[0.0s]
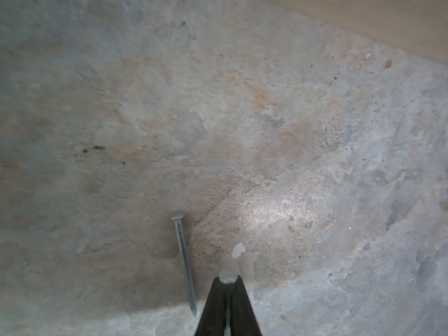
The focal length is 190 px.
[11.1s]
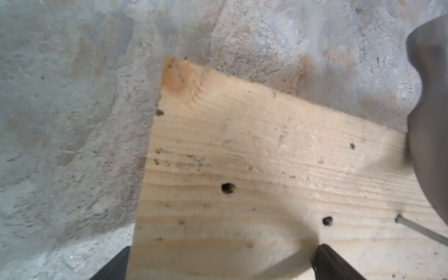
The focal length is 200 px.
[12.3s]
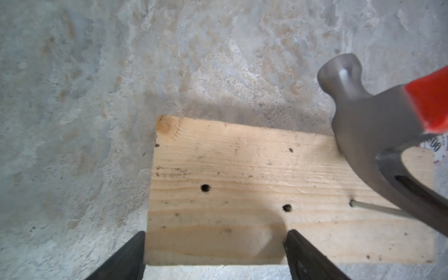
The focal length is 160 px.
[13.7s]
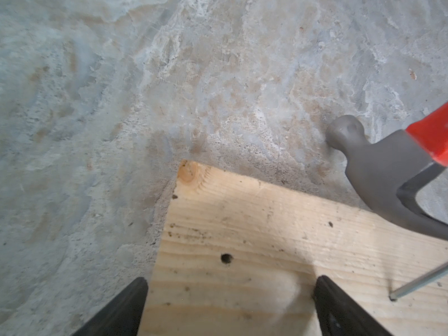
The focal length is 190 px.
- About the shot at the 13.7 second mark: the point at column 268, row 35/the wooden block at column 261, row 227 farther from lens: The point at column 268, row 35
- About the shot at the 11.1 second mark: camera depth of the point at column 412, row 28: 0.127 m
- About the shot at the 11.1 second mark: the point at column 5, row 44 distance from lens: 0.080 m
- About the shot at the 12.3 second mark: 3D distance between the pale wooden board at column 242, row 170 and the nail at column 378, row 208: 0.094 m
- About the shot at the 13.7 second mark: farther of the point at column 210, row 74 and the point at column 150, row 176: The point at column 210, row 74
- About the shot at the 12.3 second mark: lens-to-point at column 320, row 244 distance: 0.096 m
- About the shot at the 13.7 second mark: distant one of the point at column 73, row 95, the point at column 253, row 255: The point at column 73, row 95
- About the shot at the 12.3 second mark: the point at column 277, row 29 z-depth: 0.181 m
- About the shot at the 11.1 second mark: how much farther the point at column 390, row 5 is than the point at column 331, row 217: 0.027 m
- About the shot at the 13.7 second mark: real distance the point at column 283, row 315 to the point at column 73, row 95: 0.174 m
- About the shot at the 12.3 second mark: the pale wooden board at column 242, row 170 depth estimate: 0.095 m
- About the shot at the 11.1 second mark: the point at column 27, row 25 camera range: 0.081 m
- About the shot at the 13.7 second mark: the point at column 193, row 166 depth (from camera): 0.092 m
